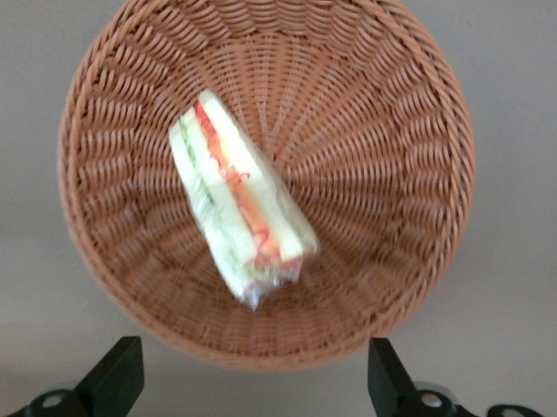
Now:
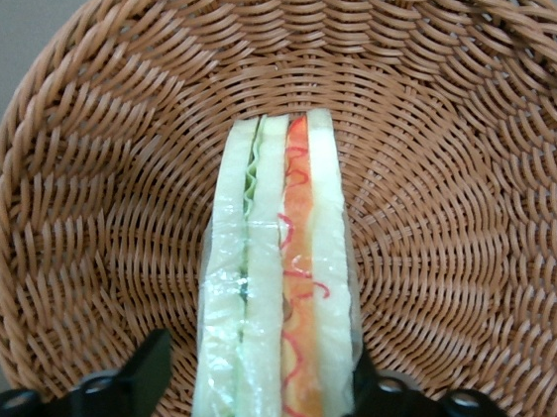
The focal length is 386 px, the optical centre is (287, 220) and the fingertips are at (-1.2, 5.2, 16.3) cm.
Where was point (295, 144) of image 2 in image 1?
[203, 118]
